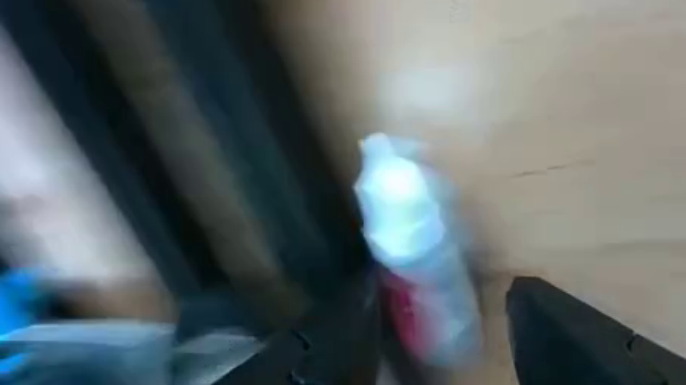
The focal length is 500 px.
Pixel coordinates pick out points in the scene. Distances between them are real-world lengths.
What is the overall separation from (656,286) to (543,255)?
0.075 ft

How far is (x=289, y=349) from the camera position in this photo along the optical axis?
0.07m

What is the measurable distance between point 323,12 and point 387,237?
4.9 cm

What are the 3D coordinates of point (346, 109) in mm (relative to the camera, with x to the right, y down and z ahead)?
(1, -19, 112)

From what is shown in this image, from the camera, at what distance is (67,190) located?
0.653 ft

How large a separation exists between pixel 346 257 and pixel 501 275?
0.04 m

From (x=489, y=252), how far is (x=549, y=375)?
35 millimetres

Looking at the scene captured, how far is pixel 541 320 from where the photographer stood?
8.1 centimetres

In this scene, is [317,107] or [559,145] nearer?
[559,145]

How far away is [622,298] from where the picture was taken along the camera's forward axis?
9.6 centimetres

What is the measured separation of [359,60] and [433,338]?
0.212ft

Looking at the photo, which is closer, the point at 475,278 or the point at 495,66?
the point at 495,66

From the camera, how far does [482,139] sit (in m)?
0.10

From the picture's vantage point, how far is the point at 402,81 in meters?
0.10

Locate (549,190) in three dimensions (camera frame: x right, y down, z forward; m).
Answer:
(0.041, 0.000, 0.094)

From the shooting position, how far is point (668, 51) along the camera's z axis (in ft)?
0.24

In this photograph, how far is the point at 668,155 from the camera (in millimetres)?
79

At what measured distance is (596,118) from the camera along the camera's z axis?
3.28 inches

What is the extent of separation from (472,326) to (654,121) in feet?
0.20

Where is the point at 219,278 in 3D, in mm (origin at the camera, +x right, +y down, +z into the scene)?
(-38, 27, 160)
